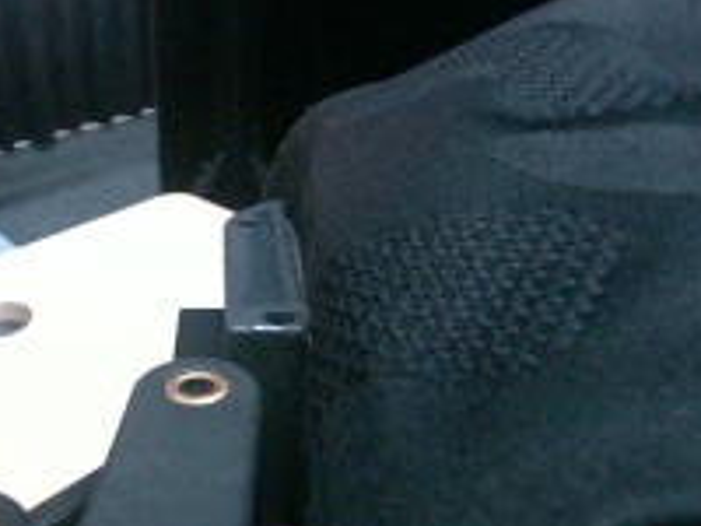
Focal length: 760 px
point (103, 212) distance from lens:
203 cm
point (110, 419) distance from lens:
44 cm
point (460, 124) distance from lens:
10 cm
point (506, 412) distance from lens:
7 cm
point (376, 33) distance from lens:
144 cm
